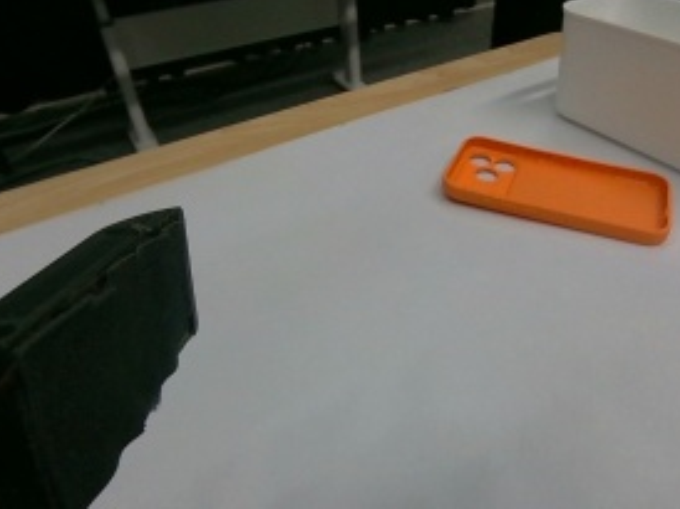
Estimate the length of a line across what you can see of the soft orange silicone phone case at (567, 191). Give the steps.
Actual size ≈ 15.6 cm
Edge pixels: (449, 166), (670, 213)
Apparent size = √((670 − 449)² + (213 − 166)²) = 226 px
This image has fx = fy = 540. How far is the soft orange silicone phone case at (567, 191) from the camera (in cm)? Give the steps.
Depth = focal length × actual size / apparent size = 540 × 15.6 / 226 = 37.3 cm
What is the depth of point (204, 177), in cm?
40.9
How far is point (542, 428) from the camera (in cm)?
24.0
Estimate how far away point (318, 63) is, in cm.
225.4
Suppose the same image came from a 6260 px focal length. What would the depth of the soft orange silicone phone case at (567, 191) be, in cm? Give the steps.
Depth = focal length × actual size / apparent size = 6260 × 15.6 / 226 = 432.1 cm
